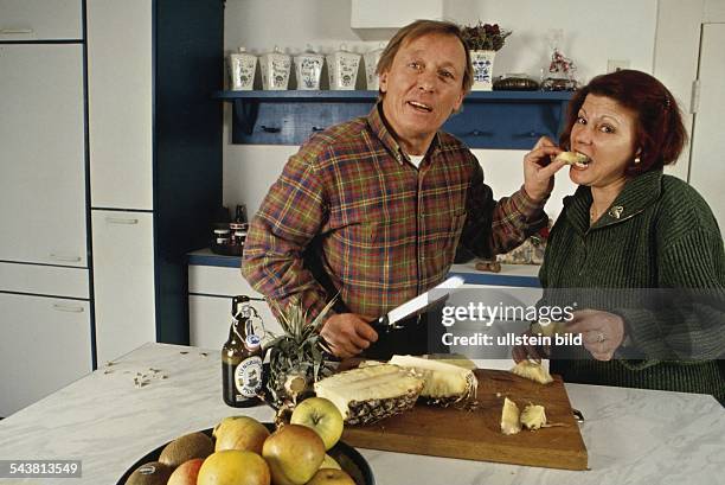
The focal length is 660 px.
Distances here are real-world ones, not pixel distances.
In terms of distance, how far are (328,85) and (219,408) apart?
2.23 m

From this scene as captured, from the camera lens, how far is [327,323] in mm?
1360

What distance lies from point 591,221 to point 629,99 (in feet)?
0.88

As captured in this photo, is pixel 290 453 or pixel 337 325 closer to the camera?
pixel 290 453

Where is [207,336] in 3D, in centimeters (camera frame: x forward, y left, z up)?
(300, 71, -43)

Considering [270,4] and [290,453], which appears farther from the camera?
[270,4]

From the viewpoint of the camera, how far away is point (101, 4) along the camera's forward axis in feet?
8.79

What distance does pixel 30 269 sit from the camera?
293 centimetres

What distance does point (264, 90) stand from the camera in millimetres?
2986

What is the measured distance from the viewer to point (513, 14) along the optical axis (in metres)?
2.92

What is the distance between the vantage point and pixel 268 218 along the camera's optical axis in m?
1.58

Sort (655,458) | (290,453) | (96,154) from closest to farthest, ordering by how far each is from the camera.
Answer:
1. (290,453)
2. (655,458)
3. (96,154)

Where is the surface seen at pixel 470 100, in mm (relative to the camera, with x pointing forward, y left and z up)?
(2873, -475, 623)

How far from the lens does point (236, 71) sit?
3.01m

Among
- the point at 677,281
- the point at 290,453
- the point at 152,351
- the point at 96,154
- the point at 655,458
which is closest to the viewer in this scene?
the point at 290,453

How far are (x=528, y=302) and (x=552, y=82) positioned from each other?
0.94 metres

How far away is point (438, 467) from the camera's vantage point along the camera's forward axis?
979 millimetres

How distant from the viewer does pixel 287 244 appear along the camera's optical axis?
157 centimetres

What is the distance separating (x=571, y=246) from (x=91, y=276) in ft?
7.10

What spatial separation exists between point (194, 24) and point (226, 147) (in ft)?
2.04

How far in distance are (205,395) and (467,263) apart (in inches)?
69.0

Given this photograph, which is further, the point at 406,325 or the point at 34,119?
the point at 34,119

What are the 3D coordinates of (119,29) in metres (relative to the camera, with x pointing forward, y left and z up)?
(2.69, 1.00, 0.87)
